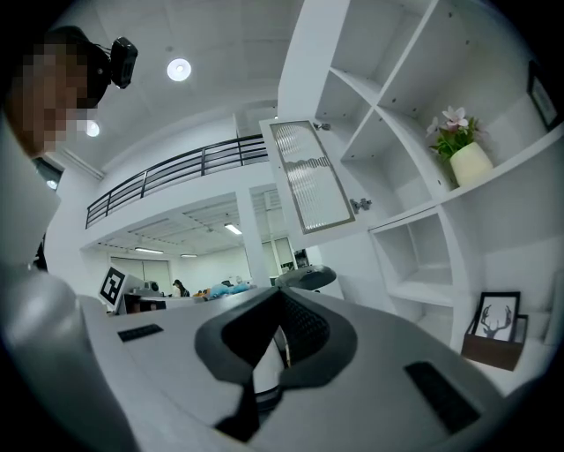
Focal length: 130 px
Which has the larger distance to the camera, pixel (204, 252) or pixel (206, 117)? Pixel (204, 252)
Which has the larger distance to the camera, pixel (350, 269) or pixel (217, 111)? Pixel (217, 111)
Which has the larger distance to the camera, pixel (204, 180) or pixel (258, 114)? Pixel (258, 114)
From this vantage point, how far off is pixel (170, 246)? About 3.95 m
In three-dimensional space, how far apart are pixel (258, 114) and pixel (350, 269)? About 4.00 m
